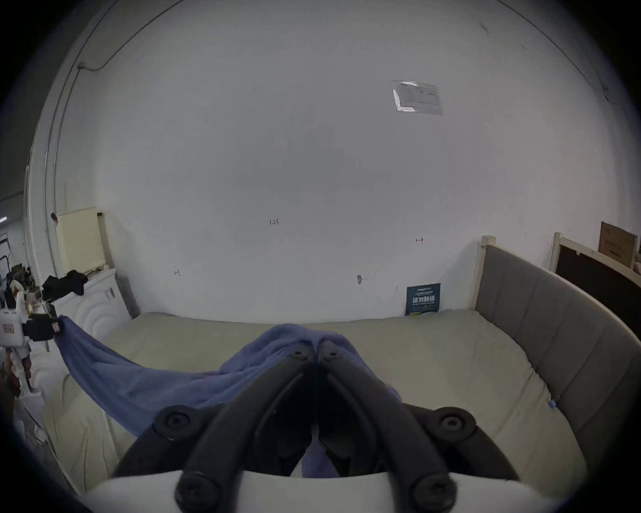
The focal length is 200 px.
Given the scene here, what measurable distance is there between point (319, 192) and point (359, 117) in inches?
13.94

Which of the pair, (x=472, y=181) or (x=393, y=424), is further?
(x=472, y=181)

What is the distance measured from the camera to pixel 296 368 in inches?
3.07

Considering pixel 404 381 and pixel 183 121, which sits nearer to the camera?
pixel 404 381

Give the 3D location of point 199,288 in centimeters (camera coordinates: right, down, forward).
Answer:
(-64.9, 16.9, 91.7)

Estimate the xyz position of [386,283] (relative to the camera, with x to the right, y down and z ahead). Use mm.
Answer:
(293, 118, 833)

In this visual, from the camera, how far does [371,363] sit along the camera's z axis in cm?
58.0

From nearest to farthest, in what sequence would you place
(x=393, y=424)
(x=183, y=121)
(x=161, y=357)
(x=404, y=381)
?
1. (x=393, y=424)
2. (x=404, y=381)
3. (x=161, y=357)
4. (x=183, y=121)

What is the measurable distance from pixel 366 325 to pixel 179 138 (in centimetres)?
127.6

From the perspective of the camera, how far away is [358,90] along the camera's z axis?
609mm

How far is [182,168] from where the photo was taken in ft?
2.454

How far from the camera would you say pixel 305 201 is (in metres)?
0.762

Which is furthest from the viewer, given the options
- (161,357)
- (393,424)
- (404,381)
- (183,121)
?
(183,121)

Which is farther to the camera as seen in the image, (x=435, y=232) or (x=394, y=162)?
(x=435, y=232)

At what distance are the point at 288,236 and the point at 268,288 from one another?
0.262 meters

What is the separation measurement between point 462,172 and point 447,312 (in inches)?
25.18

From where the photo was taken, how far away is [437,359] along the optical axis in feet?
1.703

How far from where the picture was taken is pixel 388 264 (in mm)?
809

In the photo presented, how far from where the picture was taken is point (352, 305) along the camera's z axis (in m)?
0.872

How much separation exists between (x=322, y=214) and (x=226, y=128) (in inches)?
23.00

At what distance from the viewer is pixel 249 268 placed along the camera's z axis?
33.83 inches

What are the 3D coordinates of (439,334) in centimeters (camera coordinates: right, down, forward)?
(46.4, 30.3, 64.2)

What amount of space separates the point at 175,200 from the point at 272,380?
3.529ft
